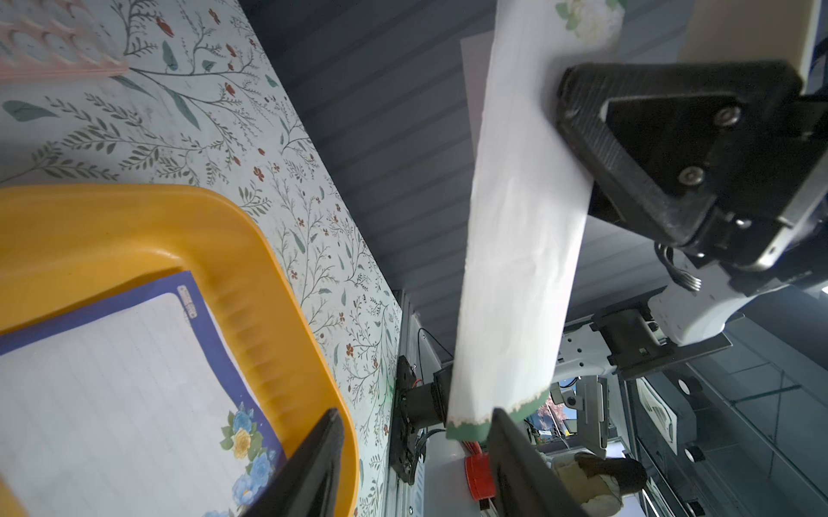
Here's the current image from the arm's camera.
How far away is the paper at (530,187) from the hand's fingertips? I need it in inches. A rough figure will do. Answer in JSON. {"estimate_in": 4}
